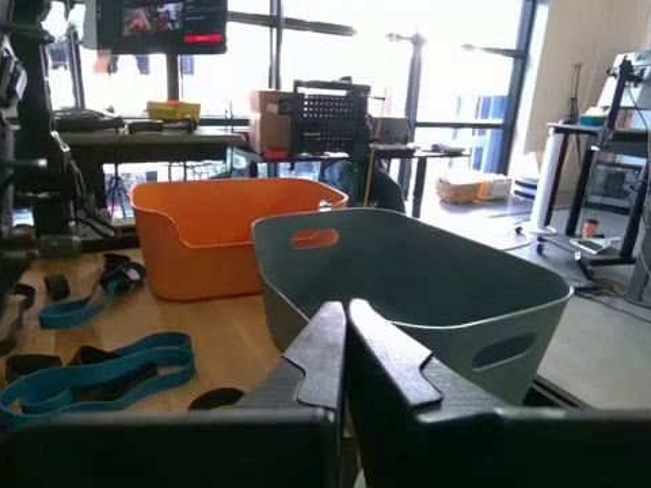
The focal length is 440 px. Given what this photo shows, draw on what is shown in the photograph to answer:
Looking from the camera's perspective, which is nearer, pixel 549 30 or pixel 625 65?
pixel 625 65

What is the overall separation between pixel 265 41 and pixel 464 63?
2108 millimetres

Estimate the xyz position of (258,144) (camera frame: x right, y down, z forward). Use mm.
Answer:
(-377, -556, 2440)

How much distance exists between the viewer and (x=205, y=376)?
395 millimetres

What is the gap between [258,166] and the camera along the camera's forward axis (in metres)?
2.754

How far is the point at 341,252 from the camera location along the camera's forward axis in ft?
1.732

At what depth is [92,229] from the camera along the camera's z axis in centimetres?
70.3

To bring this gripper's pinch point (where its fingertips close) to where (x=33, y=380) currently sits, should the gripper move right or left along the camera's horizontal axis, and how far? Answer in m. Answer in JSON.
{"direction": "left", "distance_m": 0.232}

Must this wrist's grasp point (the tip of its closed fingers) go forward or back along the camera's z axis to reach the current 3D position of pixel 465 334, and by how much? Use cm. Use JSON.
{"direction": "forward", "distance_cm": 15.4}

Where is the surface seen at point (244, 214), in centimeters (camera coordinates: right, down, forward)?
(-12.9, -4.6, 69.6)

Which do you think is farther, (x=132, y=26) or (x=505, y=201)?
(x=505, y=201)

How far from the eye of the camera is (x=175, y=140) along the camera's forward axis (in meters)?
1.073

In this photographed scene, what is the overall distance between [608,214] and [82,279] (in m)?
4.665

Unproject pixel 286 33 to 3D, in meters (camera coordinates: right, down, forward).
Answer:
(-0.317, -1.704, 3.534)

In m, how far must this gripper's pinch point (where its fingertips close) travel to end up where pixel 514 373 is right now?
0.258

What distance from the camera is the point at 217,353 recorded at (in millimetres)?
433

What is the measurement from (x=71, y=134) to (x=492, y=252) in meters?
0.968

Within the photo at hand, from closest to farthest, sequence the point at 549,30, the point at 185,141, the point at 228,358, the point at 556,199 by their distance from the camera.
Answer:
the point at 228,358 → the point at 185,141 → the point at 556,199 → the point at 549,30

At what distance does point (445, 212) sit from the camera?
4570 millimetres

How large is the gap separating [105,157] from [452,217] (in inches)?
148.86

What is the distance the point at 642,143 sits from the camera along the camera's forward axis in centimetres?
282.2

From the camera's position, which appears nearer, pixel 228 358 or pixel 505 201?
pixel 228 358

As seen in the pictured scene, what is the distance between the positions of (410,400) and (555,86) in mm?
5483

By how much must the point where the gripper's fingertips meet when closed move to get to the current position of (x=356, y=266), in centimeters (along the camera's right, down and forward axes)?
(3.1, 0.8, 42.7)

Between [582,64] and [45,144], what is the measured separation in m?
5.385

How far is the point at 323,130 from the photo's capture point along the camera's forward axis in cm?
249.7

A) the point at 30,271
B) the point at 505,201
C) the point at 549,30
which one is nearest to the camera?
the point at 30,271
